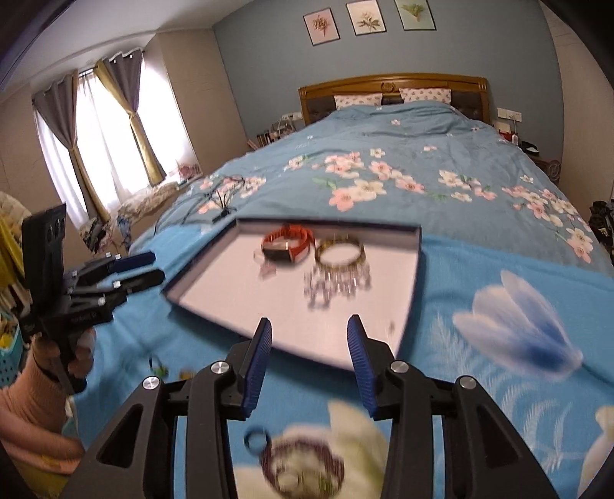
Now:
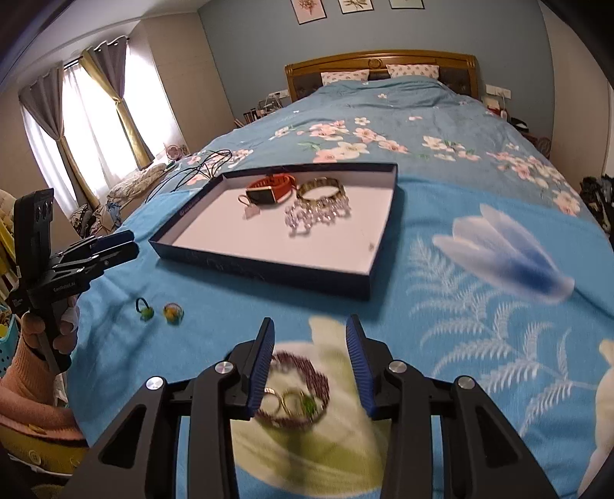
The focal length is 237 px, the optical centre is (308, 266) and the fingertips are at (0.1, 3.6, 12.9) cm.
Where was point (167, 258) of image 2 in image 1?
[179, 310]
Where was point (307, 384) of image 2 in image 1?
[324, 465]
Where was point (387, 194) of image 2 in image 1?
[409, 262]
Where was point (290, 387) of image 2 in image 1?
[309, 467]
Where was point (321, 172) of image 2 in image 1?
[341, 228]
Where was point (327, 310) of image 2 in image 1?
[345, 395]
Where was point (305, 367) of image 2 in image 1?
[323, 450]
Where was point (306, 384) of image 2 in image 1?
[323, 465]
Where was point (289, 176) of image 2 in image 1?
[307, 230]
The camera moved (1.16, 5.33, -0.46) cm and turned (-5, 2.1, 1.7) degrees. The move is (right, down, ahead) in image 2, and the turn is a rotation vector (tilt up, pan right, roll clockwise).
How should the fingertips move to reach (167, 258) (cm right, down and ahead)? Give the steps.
Match in image 1: (179, 310)
Lens distortion: too large to triangulate
Estimated depth: about 28.4 cm
Right of the camera: about -19.4 cm
Down from the camera: about -1.0 cm
Offset = (right, down, depth) - fingertips = (-19.4, -1.0, 28.4) - (0.1, 3.6, 12.9) = (-19.5, -4.6, 15.5) cm
Would the fingertips close on that exact spot? no
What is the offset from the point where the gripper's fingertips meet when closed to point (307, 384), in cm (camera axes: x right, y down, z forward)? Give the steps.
Match in image 1: (324, 465)
Lens distortion: too large to triangulate
Estimated depth: about 14.1 cm
Right of the camera: about -0.1 cm
Down from the camera: about 7.7 cm
Offset = (right, down, depth) - fingertips = (-0.1, 7.7, 14.1) - (0.1, 3.6, 12.9) = (-0.2, 4.1, 1.2) cm
Would the fingertips close on that exact spot? no
